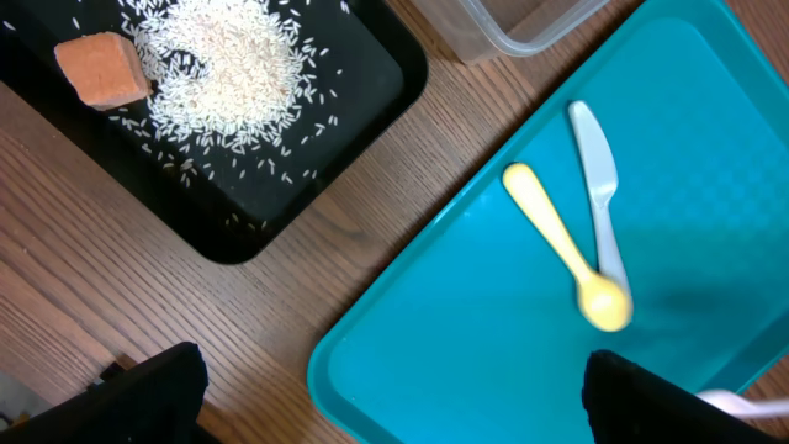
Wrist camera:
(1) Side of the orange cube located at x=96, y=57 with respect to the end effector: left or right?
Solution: left
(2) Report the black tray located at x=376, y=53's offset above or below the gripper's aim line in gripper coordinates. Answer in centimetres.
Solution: 5.6 up
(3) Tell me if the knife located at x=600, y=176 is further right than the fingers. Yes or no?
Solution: Yes.
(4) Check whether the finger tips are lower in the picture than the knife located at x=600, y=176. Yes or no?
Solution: Yes.
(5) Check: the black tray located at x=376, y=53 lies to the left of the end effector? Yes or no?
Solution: Yes.
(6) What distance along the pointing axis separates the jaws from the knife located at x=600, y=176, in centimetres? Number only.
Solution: 21.4
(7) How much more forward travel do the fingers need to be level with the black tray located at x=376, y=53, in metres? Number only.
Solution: 0.223
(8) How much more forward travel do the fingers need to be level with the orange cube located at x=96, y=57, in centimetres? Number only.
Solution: 18.1
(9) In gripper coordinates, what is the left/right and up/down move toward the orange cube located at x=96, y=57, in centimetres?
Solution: 17.5 to the left and 5.7 up
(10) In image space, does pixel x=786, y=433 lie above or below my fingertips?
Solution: Below.
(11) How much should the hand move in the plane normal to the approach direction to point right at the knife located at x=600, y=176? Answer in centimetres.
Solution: 15.4 to the right and 2.8 down
